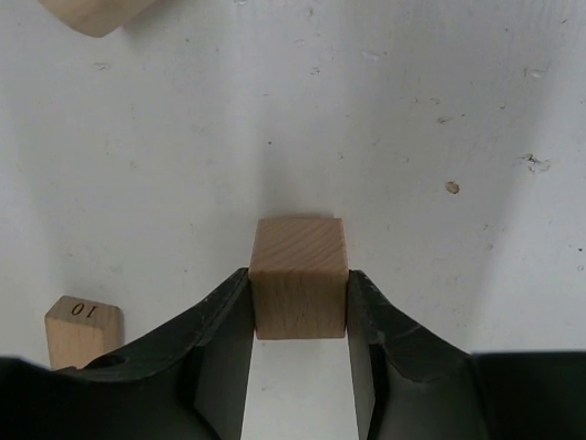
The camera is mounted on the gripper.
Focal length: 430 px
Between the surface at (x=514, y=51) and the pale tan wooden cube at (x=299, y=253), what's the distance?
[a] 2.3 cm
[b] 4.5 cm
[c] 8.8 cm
[c]

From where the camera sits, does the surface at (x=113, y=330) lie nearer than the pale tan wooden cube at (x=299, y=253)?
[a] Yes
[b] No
[b]

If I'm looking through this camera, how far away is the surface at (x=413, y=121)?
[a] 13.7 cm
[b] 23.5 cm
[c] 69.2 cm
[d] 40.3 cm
[a]

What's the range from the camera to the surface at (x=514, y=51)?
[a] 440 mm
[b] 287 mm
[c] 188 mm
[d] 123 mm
[d]

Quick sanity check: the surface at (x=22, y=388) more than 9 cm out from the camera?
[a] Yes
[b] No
[b]

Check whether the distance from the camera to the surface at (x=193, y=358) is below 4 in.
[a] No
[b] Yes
[b]

